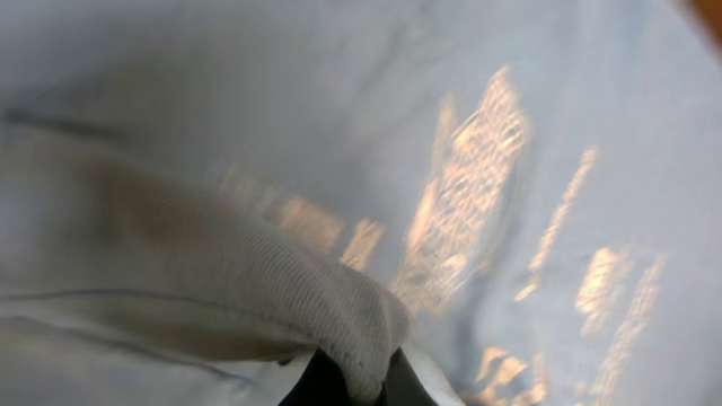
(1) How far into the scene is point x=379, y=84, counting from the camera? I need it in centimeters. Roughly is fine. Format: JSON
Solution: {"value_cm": 15}
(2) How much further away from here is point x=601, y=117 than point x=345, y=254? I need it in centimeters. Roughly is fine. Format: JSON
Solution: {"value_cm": 5}
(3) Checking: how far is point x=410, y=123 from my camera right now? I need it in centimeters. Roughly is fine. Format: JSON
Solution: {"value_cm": 16}
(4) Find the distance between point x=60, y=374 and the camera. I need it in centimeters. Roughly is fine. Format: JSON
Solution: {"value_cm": 13}
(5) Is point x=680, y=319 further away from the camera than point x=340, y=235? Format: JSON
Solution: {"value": true}
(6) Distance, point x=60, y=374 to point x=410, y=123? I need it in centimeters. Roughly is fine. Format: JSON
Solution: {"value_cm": 16}
